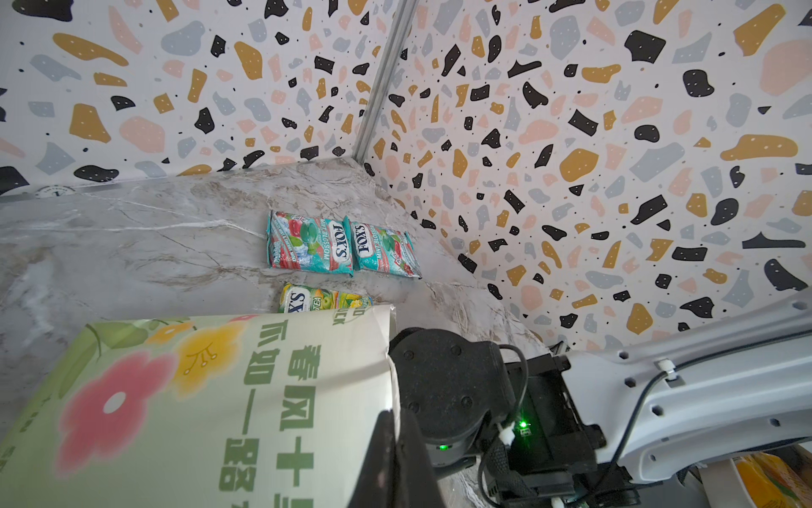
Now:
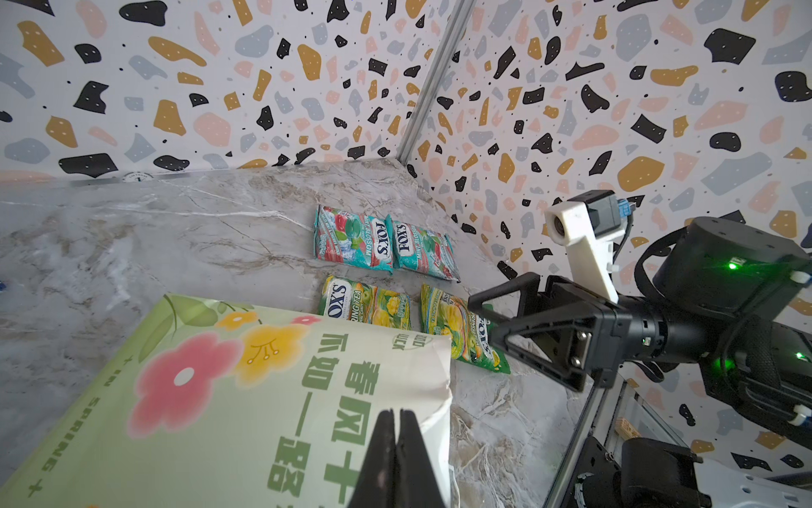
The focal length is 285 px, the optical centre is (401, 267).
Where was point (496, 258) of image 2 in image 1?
[456, 251]
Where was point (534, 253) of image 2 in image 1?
[491, 244]
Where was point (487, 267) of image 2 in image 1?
[448, 261]
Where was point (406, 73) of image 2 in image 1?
[355, 70]
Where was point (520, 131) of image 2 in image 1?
[470, 127]
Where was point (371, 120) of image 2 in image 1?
[322, 119]
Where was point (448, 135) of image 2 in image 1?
[402, 132]
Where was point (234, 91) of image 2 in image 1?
[165, 93]
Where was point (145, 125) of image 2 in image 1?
[59, 133]
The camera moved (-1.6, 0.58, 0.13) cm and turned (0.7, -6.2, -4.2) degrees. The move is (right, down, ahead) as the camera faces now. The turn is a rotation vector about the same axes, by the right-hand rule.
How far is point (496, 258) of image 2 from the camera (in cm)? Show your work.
Same point in image 1: (456, 251)
Lens distortion: small
Corrected for the turn = (456, 251) rotated by (-0.7, 6.2, 4.2) degrees = (490, 259)
Shift in x = 490 - 496 = -6 px, too small to triangulate
Depth by eye ~ 76.6 cm
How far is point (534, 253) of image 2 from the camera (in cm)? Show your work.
Same point in image 1: (491, 244)
Lens distortion: small
Corrected for the turn = (491, 244) rotated by (-0.7, 6.2, 4.2) degrees = (528, 255)
Shift in x = 528 - 534 = -6 px, too small to triangulate
Depth by eye ~ 69.6 cm
